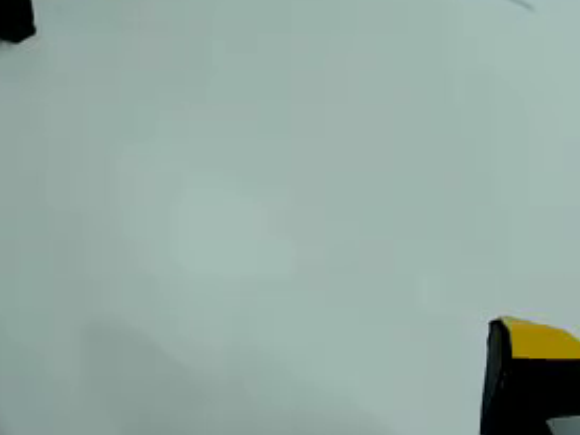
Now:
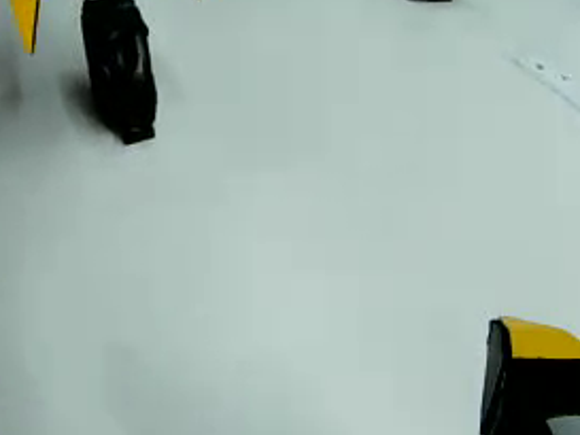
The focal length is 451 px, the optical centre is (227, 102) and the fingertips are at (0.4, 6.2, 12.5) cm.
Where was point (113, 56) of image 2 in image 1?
out of view
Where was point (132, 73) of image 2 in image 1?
out of view
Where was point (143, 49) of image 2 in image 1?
out of view
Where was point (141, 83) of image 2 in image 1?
out of view
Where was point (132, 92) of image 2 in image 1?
[13, 5]
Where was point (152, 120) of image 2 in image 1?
[32, 19]
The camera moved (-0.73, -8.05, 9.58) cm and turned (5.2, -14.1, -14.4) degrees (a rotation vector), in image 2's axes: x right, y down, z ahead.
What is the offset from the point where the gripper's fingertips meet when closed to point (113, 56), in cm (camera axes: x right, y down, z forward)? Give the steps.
In image 1: out of view, so can't triangulate
Depth ≈ 30.5 cm
Right of the camera ≈ -7.9 cm
Down from the camera ≈ -3.2 cm
From the fingertips = (right, down, depth) - fingertips = (-7.9, -3.2, 30.5) - (0.4, 6.2, 12.5) = (-8.3, -9.4, 18.0) cm
Would closing now pinch that exact spot? no
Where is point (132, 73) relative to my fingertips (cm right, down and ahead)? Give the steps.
In image 1: out of view, so can't triangulate
Depth ≈ 30.8 cm
Right of the camera = (x - centre x) * depth / focal length = (132 - 227) * 30.8 / 451 = -6.5 cm
Down from the camera = (y - centre y) * depth / focal length = (73 - 102) * 30.8 / 451 = -2.0 cm
From the fingertips = (right, down, depth) - fingertips = (-6.5, -2.0, 30.8) - (0.4, 6.2, 12.5) = (-6.9, -8.2, 18.3) cm
Would closing now pinch that exact spot? no
